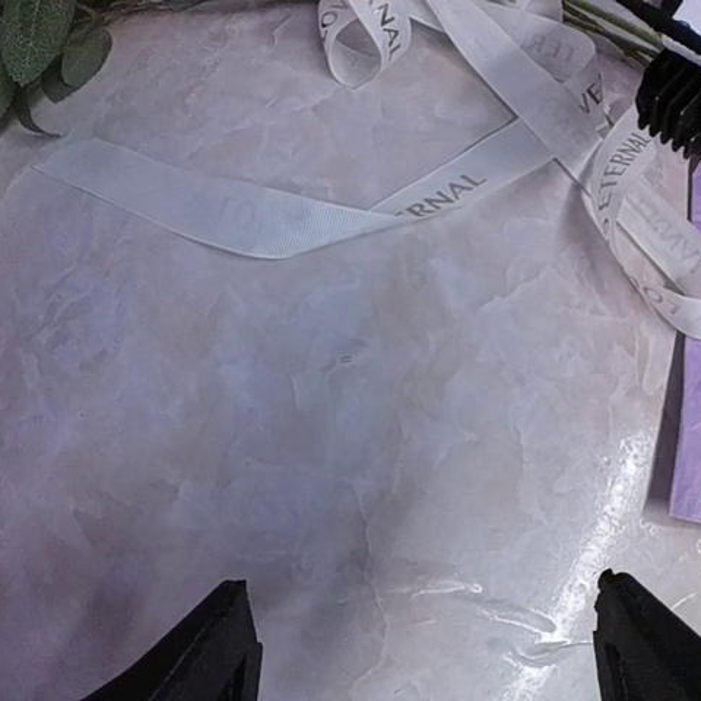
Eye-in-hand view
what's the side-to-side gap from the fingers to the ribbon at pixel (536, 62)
5.7 cm right.
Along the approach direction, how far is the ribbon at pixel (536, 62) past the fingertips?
Roughly 19.8 cm.
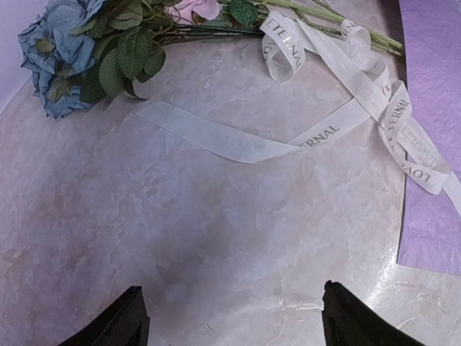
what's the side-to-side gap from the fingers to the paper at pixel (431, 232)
18.4 cm right.
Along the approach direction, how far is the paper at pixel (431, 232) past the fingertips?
Roughly 7.4 cm.
